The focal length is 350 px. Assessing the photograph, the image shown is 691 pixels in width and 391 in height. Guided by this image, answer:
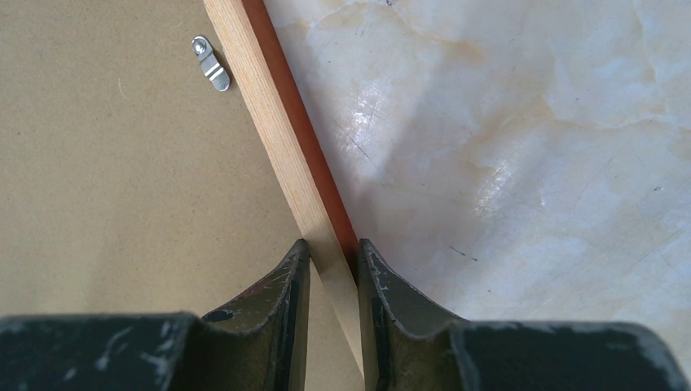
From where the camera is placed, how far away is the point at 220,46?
139 mm

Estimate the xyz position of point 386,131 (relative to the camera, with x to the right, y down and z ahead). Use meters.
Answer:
(0.016, -0.026, 0.137)

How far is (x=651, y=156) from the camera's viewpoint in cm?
11.6

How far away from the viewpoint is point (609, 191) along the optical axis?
0.402ft

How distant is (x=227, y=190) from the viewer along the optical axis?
0.157 meters

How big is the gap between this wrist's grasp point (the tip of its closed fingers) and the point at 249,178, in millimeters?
48

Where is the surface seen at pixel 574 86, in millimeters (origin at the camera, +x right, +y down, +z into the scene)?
(76, -37, 116)

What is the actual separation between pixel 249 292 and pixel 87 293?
0.555 ft

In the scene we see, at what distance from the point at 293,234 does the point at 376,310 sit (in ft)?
0.255

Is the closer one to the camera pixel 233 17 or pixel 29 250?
pixel 233 17

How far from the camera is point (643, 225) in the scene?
0.403ft

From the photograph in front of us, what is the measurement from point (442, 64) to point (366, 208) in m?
0.063

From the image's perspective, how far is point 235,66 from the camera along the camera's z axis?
0.126m

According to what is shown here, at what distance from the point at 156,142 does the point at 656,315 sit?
0.707 feet

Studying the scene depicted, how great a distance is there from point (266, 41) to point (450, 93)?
70mm

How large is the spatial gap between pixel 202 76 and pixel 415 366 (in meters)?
0.138

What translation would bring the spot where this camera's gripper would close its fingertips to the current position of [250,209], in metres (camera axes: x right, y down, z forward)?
(-0.039, -0.015, 0.008)

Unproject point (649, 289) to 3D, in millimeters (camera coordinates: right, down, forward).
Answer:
(113, 34, 129)

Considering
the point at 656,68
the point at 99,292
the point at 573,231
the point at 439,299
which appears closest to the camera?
the point at 656,68

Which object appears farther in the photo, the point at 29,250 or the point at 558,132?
the point at 29,250

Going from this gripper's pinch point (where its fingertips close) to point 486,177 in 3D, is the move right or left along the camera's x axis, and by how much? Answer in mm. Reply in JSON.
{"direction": "right", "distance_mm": 57}

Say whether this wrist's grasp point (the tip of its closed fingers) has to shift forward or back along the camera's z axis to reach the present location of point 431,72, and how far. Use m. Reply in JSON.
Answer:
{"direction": "back", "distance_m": 0.023}

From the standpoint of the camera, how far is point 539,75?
11.8 cm

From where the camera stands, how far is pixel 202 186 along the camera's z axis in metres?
0.159

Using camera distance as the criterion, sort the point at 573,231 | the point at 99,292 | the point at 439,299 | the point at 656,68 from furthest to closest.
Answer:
1. the point at 99,292
2. the point at 439,299
3. the point at 573,231
4. the point at 656,68

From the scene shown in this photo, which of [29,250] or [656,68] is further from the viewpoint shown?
[29,250]

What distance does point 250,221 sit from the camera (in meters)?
0.159
